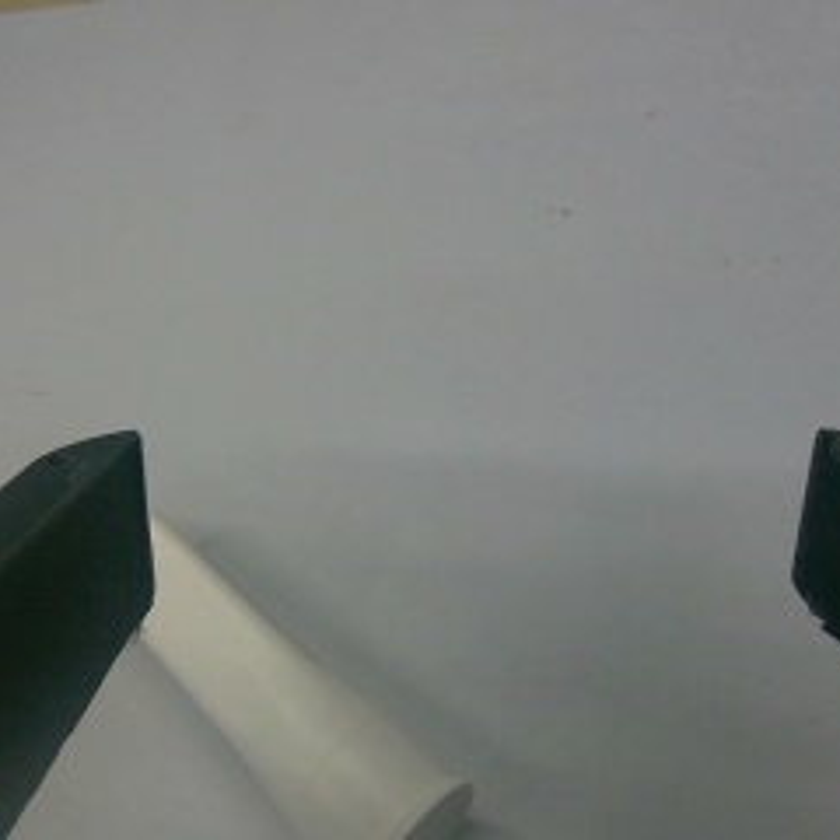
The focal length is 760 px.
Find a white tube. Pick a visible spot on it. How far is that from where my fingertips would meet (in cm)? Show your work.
Where the fingertips would meet: at (461, 463), depth ≈ 11.2 cm
White tube: at (358, 789), depth ≈ 12.6 cm
Forward = object depth − fingertip depth = 12.6 − 11.2 = 1.4 cm
Right of the fingertips ≈ -1.6 cm
Down from the fingertips ≈ 5.5 cm
Straight-line distance = √(forward² + right² + down²) = √(1.4² + (-1.6)² + 5.5²) = 5.9 cm
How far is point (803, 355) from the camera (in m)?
0.179
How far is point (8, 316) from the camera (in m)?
0.251
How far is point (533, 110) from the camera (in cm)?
25.5
